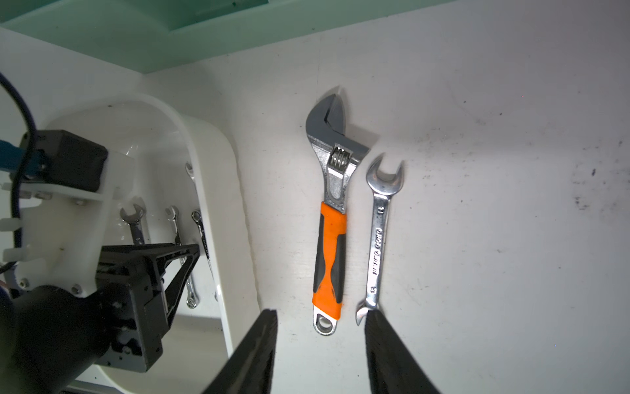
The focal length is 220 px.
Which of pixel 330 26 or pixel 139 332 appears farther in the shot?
pixel 330 26

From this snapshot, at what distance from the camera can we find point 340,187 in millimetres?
183

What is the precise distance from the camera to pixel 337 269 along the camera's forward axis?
19.2cm

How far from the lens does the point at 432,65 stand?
0.161m

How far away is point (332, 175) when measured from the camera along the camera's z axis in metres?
0.181

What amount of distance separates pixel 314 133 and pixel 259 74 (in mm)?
72

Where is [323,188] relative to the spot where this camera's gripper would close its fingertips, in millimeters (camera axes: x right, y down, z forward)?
(7, -57, 100)

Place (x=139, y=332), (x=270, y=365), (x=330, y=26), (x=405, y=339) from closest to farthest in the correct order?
(x=270, y=365), (x=139, y=332), (x=330, y=26), (x=405, y=339)

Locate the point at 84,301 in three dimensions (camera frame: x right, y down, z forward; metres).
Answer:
(-0.143, 0.061, 0.136)

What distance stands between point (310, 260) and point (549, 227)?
0.614 ft

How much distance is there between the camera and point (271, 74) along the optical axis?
0.188m

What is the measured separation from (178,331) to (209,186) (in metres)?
0.202

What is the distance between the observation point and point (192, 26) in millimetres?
158

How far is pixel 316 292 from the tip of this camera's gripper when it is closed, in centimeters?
11.0

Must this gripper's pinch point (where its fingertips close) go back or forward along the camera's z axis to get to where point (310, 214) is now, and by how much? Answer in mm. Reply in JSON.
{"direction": "forward", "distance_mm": 108}

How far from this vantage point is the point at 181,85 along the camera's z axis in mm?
208

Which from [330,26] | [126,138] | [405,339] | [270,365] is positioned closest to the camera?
[270,365]

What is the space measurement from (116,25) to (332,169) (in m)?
0.172

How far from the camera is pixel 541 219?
163 millimetres

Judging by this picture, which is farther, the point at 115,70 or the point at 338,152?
the point at 115,70

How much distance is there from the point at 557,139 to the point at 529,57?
5.6 centimetres

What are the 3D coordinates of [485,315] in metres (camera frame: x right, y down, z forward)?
(0.142, 0.093, 0.184)

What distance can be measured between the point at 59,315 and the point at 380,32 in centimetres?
26.4

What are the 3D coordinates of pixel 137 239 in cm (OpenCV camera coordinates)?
(-19.7, 4.5, 24.4)

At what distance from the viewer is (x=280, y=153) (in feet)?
0.651

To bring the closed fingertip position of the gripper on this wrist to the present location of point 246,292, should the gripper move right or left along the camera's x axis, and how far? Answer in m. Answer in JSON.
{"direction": "left", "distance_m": 0.063}
